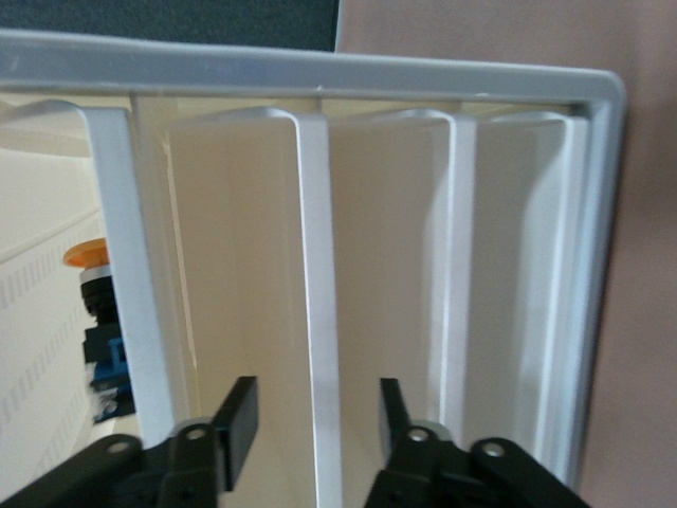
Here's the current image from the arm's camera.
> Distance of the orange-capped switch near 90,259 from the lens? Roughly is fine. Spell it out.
One hundred eighty-four millimetres.
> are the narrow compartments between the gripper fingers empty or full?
empty
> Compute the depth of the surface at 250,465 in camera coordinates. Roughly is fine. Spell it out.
Two hundred forty-three millimetres.
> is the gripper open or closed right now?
the gripper is open, with a gap between its two fingers.
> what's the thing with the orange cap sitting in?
a white plastic divided bin
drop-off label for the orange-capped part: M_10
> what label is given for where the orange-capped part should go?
M_10
